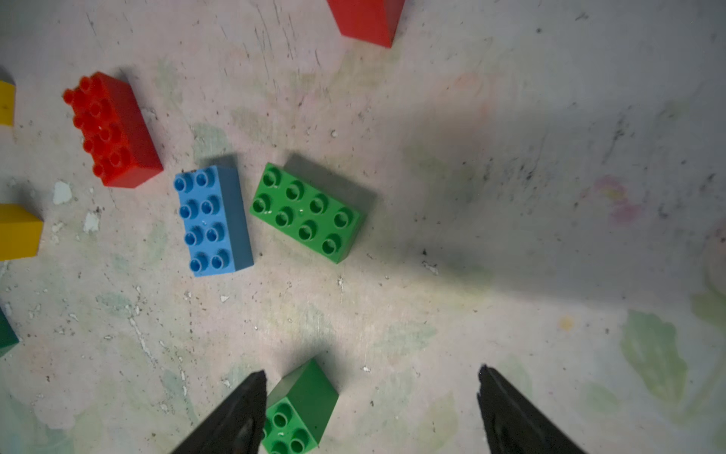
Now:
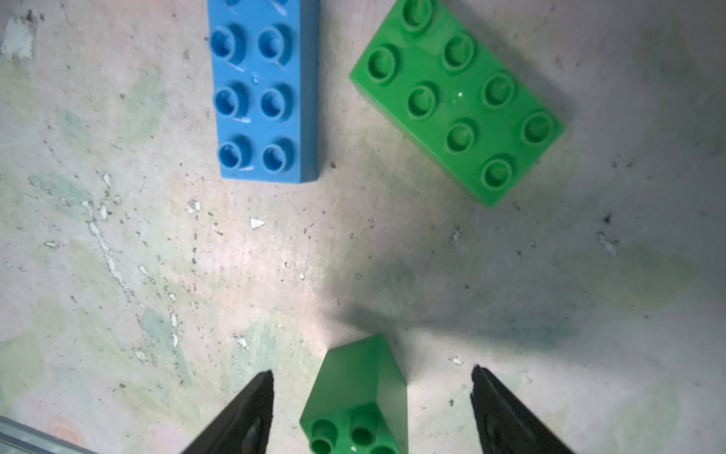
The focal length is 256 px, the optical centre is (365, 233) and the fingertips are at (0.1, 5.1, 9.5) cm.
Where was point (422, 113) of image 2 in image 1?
[284, 224]
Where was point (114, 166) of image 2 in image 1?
[142, 280]
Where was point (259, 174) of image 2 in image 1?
[211, 271]
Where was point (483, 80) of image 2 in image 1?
[308, 202]
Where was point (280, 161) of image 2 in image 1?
[221, 263]
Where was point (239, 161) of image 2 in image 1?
[200, 267]
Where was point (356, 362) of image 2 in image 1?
[294, 382]
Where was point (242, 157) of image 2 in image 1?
[201, 265]
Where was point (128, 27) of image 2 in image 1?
[146, 204]
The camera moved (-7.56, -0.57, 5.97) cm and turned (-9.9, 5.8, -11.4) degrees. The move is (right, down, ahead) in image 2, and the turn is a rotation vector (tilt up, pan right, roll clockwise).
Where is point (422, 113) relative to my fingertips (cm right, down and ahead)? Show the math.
Match in image 1: (284, 224)
Lens distortion: small
Without the rotation = (284, 224) rotated by (9.9, -5.8, 11.4) degrees = (260, 158)
Parallax in x = 260 - 422 = -162 px
Pixels from centre = 260 - 365 = -105 px
Depth = (focal length * move right - pixels from centre * move ahead) / parallax = (256 * (-7.56) - (-105) * 5.97) / (-162) = (-1935.36 - (-626.85)) / (-162) = -1308.51 / (-162) = 8.1 cm
Right of the camera ≈ 1.8 cm
Down from the camera ≈ -3.5 cm
Offset = (right, down, depth) - fingertips = (1.8, -3.5, 8.1) - (0.1, 5.1, 9.5) = (1.7, -8.6, -1.4) cm
Between the fingers? no
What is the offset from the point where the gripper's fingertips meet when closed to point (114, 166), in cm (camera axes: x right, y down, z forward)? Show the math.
Match in image 1: (142, 280)
Lens distortion: small
Without the rotation = (142, 280) rotated by (9.9, -5.8, 11.4) degrees = (91, 186)
Parallax in x = 91 - 114 = -23 px
Pixels from centre = 91 - 365 = -274 px
Depth = (focal length * move right - pixels from centre * move ahead) / parallax = (256 * (-7.56) - (-274) * 5.97) / (-23) = (-1935.36 - (-1635.78)) / (-23) = -299.58 / (-23) = 13.0 cm
Right of the camera ≈ -12.8 cm
Down from the camera ≈ -3.2 cm
Offset = (right, down, depth) - fingertips = (-12.8, -3.2, 13.0) - (0.1, 5.1, 9.5) = (-12.9, -8.3, 3.5) cm
Between the fingers? no
